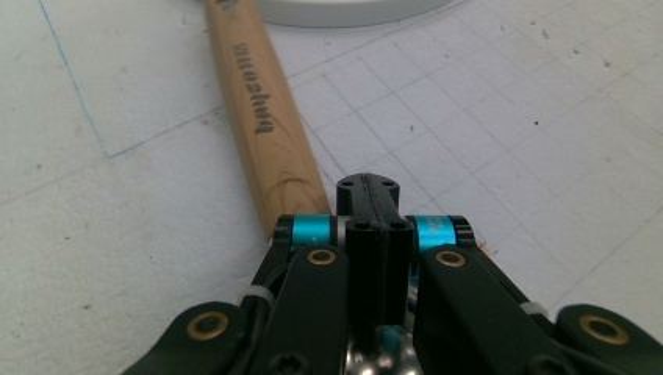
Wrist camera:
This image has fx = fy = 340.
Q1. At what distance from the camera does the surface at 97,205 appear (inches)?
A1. Around 4.4 inches.

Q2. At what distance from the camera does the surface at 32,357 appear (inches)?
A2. Around 3.5 inches.

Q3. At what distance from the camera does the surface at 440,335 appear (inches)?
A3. Around 2.4 inches.

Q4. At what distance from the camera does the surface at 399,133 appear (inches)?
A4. Around 5.1 inches.

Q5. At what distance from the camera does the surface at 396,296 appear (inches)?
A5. Around 3.0 inches.

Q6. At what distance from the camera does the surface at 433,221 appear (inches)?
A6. Around 3.2 inches.

